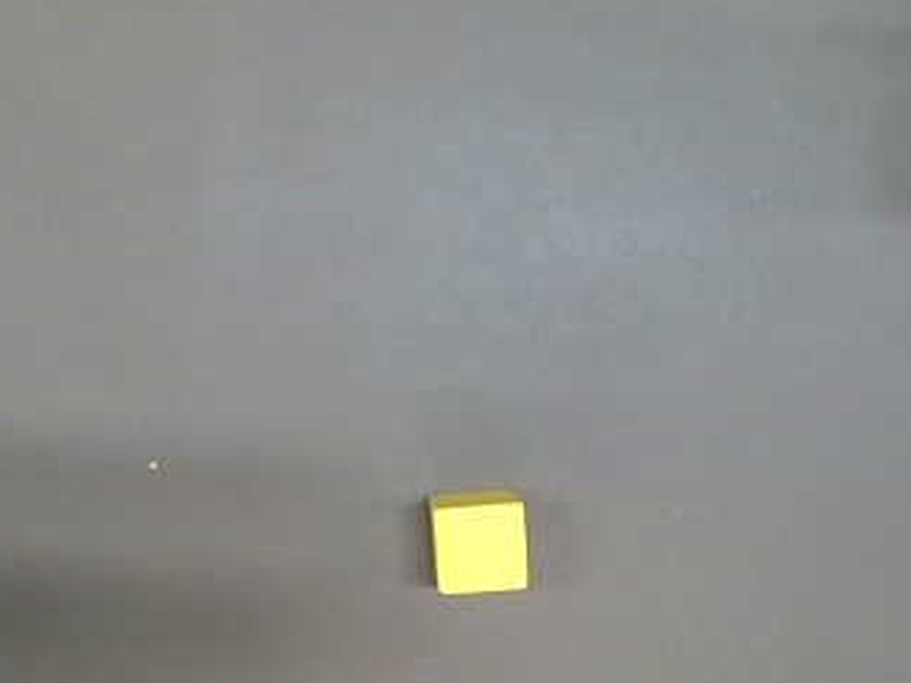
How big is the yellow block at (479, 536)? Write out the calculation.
True size ≈ 5.6 cm
Endpoints: (476, 493), (483, 593)
Size in the image = sqrt((483 - 476)^2 + (593 - 493)^2) = 100 px
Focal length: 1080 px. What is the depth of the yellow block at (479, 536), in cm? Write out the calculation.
Distance = focal length * true size / size in the image = 1080 * 5.6 / 100 = 60.5 cm
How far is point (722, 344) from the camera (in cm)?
63.0
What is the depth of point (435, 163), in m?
0.618
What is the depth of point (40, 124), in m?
0.617
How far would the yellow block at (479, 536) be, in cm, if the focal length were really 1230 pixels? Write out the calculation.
Distance = focal length * true size / size in the image = 1230 * 5.6 / 100 = 68.9 cm
